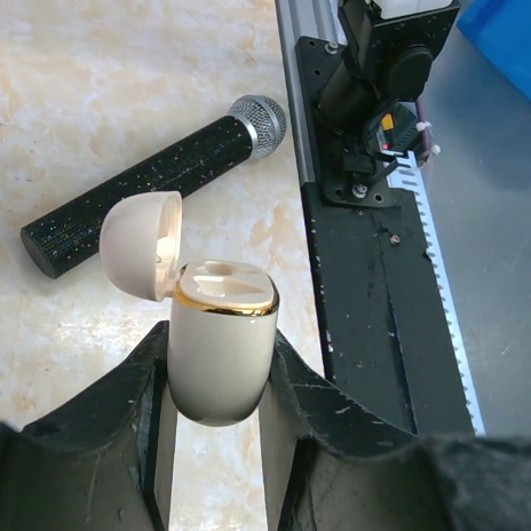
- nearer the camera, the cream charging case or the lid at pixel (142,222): the cream charging case
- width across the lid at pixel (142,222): 0.020 m
